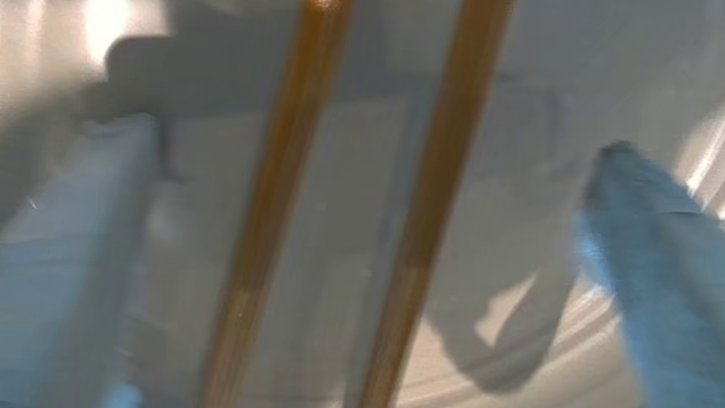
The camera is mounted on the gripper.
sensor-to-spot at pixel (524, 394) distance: 17.4 cm
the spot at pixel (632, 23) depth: 14.1 cm
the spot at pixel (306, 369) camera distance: 15.8 cm
